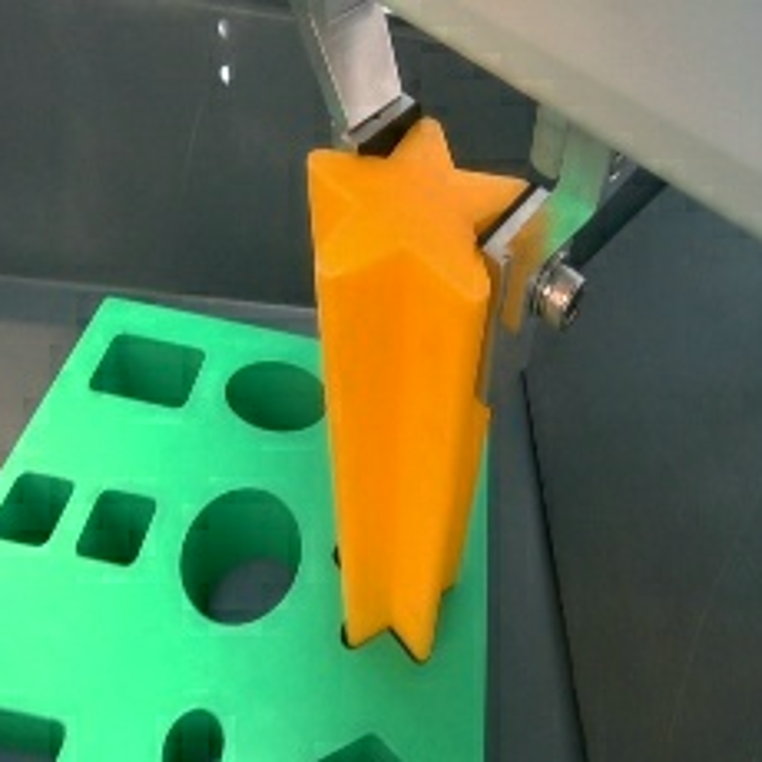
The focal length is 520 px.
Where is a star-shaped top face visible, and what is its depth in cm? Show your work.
Pixel: (415, 200)
Endpoints: (318, 187), (495, 216)
Span in the image = sqrt((495 - 318)^2 + (216 - 187)^2) = 179 px
Real span ≈ 4.3 cm
Depth = focal length * real span / span in the image = 520 * 4.3 / 179 = 12.5 cm
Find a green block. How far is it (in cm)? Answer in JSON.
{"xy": [170, 455], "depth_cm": 25.1}
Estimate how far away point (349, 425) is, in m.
0.14
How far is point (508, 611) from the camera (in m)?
0.28
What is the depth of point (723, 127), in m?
0.07
